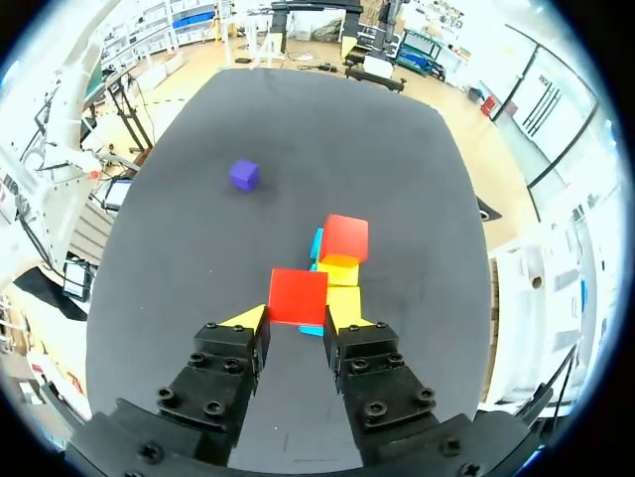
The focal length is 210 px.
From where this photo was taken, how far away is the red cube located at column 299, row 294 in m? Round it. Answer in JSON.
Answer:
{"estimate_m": 0.11}
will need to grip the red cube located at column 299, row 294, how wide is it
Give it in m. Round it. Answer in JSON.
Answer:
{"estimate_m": 0.03}
